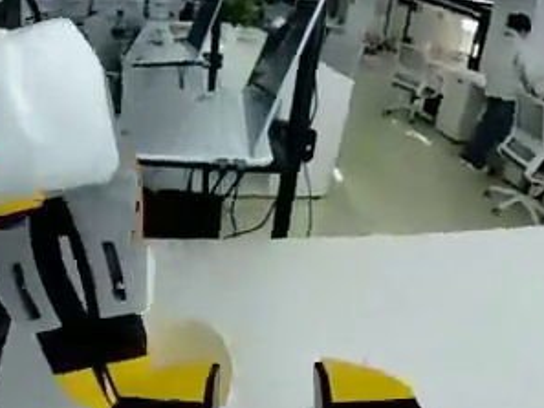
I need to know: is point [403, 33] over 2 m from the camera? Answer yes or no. Yes
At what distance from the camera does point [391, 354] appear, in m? 0.465 m
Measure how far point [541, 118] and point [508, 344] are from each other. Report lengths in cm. 247.3 cm
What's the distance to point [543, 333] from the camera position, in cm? 51.3 cm
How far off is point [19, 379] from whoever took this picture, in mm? 328 mm
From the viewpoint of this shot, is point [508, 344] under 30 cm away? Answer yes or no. No
